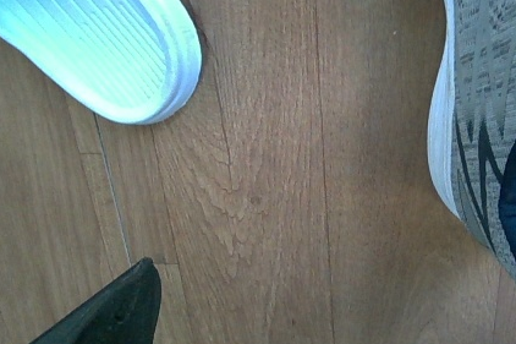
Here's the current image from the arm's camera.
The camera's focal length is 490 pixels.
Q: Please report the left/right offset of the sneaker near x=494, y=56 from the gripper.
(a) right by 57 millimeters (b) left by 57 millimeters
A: a
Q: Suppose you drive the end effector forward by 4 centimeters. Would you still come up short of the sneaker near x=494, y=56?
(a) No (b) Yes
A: b
